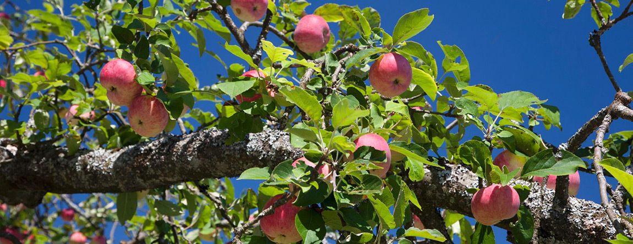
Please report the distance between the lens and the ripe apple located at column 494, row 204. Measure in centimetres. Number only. 88.1
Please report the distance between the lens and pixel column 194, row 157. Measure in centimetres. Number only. 113.6
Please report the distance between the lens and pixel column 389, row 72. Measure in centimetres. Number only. 96.1
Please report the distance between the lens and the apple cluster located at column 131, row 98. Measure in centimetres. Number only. 105.2
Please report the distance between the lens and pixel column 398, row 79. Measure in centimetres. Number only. 97.2
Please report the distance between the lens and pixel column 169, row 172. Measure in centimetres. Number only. 118.0
